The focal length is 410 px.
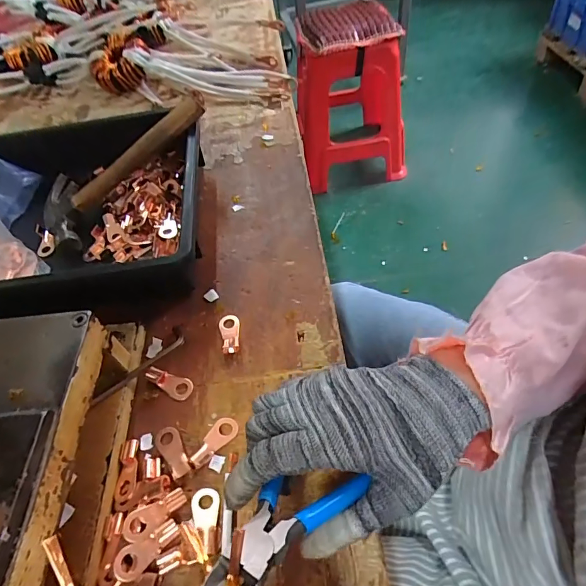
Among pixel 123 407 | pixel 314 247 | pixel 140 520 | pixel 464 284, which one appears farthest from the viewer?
pixel 464 284

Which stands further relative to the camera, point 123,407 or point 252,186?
point 252,186

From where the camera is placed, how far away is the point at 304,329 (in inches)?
14.24

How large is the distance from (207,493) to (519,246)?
1.183 metres

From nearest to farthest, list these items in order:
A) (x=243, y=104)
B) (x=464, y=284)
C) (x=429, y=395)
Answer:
(x=429, y=395) < (x=243, y=104) < (x=464, y=284)

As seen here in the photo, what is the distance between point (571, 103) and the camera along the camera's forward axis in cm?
126.2

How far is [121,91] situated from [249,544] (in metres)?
0.687

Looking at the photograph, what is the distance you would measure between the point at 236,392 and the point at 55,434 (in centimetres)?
13.2

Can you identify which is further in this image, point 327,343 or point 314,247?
point 314,247

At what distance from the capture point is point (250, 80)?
0.606 meters

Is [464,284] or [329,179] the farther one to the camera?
[329,179]

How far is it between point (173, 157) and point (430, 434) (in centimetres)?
43.3

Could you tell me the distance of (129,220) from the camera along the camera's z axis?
1.459 ft

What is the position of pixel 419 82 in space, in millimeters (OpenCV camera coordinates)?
(479, -792, 1534)

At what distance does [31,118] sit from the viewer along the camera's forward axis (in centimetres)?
63.4

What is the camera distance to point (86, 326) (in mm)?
283

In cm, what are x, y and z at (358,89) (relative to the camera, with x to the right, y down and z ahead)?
(22.4, -69.0, 138.3)

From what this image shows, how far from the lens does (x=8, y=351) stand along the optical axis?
27.3 centimetres

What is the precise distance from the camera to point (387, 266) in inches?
48.28

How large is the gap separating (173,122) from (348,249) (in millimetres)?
899

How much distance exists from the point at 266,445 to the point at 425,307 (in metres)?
0.383

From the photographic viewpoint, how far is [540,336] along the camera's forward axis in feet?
0.862

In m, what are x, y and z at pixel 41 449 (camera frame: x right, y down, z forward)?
(-0.141, 0.088, 0.228)
